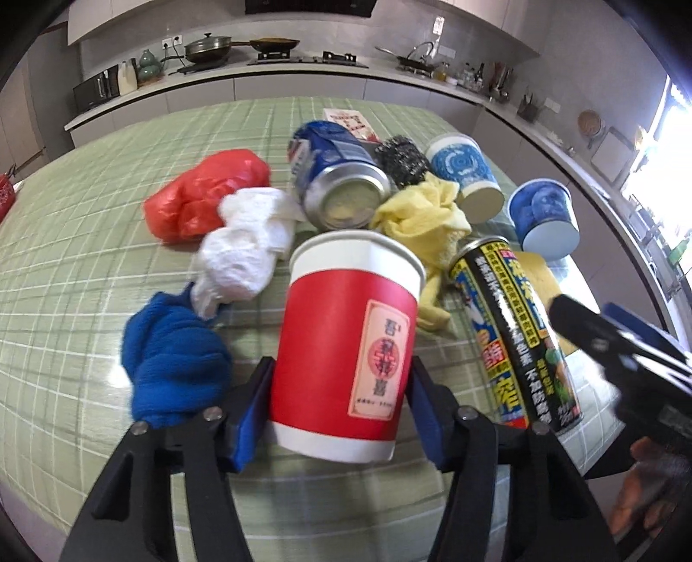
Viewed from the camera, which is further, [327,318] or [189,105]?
[189,105]

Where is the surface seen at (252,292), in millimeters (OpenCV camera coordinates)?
(-41, -1, 124)

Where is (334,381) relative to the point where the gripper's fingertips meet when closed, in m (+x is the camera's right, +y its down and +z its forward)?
(-0.001, -0.007, -0.049)

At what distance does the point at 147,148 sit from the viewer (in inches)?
10.82

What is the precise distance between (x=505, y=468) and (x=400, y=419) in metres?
0.077

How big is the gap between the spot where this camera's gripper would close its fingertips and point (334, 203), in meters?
0.098

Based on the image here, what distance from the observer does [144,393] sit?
76mm

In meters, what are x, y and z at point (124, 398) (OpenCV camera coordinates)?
(-0.125, 0.061, 0.108)

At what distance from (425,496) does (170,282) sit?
20.3 cm

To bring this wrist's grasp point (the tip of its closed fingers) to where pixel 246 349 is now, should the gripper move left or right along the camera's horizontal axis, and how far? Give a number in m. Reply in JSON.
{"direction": "left", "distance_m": 0.051}

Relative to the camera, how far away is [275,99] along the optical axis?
401mm

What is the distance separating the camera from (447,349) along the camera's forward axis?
154 millimetres

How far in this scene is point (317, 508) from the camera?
0.306 ft

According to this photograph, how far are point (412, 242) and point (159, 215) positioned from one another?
174 millimetres

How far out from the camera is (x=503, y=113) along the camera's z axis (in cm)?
114.0

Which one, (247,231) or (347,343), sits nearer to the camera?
(347,343)

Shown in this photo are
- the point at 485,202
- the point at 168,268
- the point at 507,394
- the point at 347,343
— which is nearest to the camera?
the point at 347,343

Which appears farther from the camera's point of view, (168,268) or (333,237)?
(168,268)

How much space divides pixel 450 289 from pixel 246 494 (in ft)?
0.595

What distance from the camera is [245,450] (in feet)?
0.220

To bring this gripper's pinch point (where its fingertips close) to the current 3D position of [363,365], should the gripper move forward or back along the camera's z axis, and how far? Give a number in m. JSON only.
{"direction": "back", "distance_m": 0.047}

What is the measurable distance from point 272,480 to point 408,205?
0.552 ft

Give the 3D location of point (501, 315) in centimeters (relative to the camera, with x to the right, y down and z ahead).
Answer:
(9.0, 1.2, 12.4)

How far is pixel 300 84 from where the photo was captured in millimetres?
1112

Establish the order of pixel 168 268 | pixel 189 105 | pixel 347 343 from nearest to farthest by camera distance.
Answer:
pixel 347 343 → pixel 168 268 → pixel 189 105

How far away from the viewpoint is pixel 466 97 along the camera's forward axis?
1.226m

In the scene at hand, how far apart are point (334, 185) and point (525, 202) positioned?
18.2 centimetres
